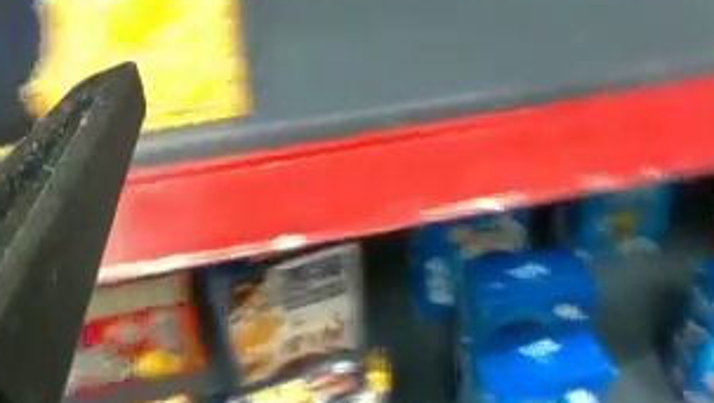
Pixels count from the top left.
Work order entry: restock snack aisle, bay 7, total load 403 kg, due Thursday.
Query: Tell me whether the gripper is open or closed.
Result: I can't tell whether the gripper is open or closed, because only one dark finger is in view at the left.
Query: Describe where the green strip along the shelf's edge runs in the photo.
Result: The strip along the shelf's edge is red, not green, and it runs across the photo, rising toward the right.
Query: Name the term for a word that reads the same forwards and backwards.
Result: A palindrome
Query: At what distance from the camera does the spot at (8, 121) appear? No need to be exact.
Result: 29 centimetres
Query: Guess how far the red shelf edge strip seen at (453, 163) is from the lens. No need to be exact.
Result: 32 centimetres
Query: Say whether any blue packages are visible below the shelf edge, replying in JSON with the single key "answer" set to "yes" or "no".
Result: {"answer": "yes"}
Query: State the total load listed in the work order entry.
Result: The total load listed is 403 kg.
